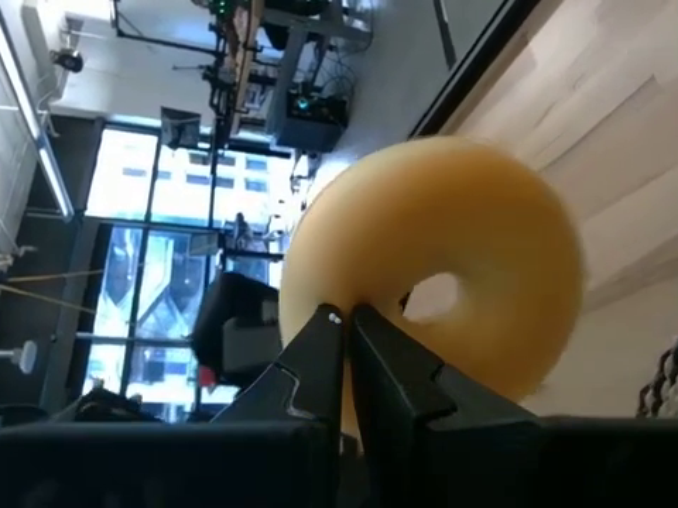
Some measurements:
**From the point at (123, 57), how far is the point at (105, 141)?
A) 2.8 ft
B) 1.6 ft
C) 0.9 ft**
A

**From the point at (541, 123), how far is the point at (7, 376)?
A) 15.6 ft
B) 28.9 ft**
A

**From the point at (382, 120), how far is the point at (489, 289)?
A) 8.8 ft
B) 13.9 ft**
A

**Which is the more faraway one, the point at (123, 57) or the point at (541, 123)?
A) the point at (123, 57)
B) the point at (541, 123)**
A

**How far away from the viewer does the point at (489, 289) sit?
A) 0.4 ft
B) 0.2 ft**
A

**How far back from the lens is the point at (584, 332)?
A) 0.5 ft
B) 1.0 ft
C) 1.9 ft**
B

**The point at (105, 141) is how far from the camera?
A) 28.2 ft
B) 14.7 ft**
B

